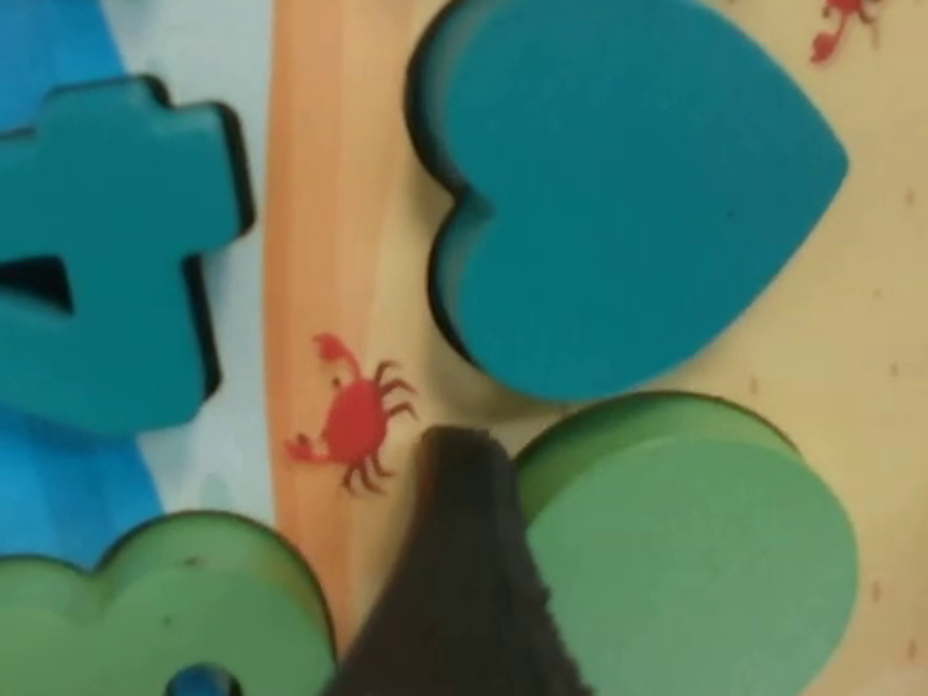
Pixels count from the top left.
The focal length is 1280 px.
The physical width of the teal heart comes out to 3.7cm.
In camera coordinates, the green disc has a depth of 12.3cm.
